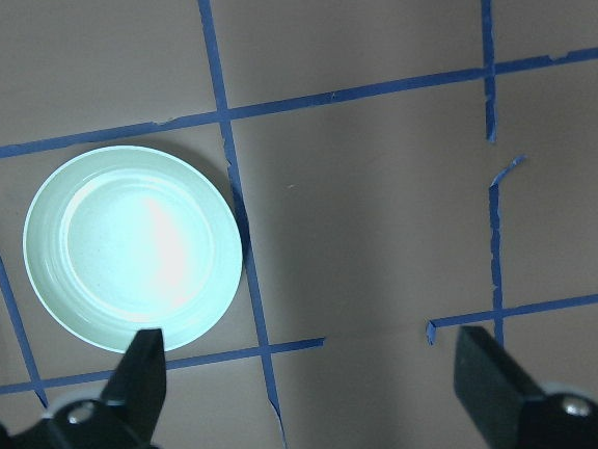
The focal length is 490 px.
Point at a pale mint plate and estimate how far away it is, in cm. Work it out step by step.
Position in the image: (133, 239)
Opposite edges: (24, 253), (240, 244)
Apparent size = sqrt((240 - 24)^2 + (253 - 244)^2) = 216 px
Physical size: about 19.5 cm
Depth = focal length * physical size / apparent size = 490 * 19.5 / 216 = 44.2 cm
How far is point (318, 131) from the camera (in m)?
0.439
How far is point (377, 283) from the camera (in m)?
0.479
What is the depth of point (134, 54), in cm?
41.8
